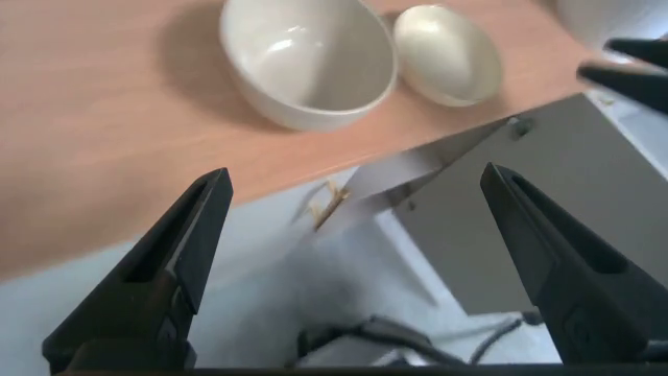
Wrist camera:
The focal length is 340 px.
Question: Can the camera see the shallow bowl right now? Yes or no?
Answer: Yes

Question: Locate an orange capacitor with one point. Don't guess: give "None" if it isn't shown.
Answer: None

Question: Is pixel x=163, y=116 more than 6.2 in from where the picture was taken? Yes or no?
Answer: Yes

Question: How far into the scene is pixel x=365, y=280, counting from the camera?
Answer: 42.9 in

